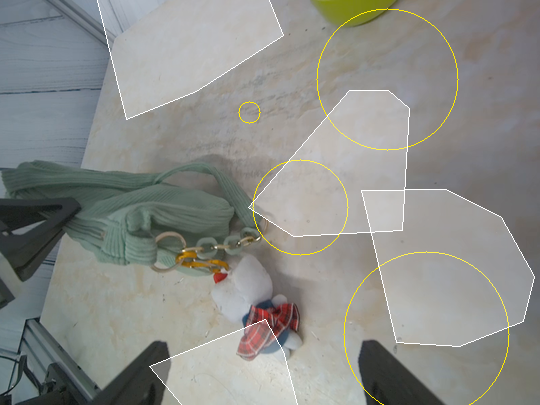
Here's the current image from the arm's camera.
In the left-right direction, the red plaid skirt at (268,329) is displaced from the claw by 0.3 centimetres to the right.
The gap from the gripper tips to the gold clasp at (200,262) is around 13.7 centimetres.
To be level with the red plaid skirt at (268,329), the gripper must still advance 6.5 centimetres.
